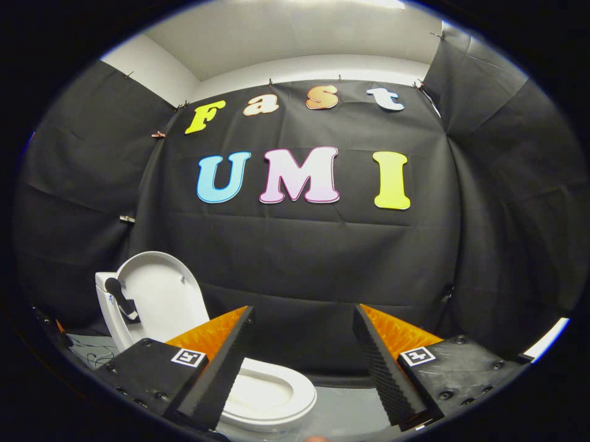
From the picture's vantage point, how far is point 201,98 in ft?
4.771

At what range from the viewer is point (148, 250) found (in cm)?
109.7

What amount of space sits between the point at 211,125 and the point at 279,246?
3.798 feet

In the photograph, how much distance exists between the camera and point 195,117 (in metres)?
1.347

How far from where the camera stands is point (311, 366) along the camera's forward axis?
680 millimetres

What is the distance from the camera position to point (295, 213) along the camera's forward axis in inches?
33.81

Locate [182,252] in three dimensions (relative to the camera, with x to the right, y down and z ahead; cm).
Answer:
(-64.2, 19.3, 100.3)

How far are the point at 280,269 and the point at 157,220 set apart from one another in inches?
38.46

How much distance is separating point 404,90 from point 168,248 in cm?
183.6

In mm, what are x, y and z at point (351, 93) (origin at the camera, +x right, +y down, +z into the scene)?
(326, -899, 948)

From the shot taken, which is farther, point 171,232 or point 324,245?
point 171,232

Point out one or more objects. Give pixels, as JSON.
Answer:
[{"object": "white toilet", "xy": [262, 392]}]

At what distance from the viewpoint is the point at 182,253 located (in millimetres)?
999

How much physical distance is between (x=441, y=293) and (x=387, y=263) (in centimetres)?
30.6

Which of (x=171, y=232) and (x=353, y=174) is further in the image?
(x=171, y=232)

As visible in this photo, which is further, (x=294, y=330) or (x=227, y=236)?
(x=227, y=236)

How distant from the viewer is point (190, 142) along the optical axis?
124.9 cm

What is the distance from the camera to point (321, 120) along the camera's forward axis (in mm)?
953
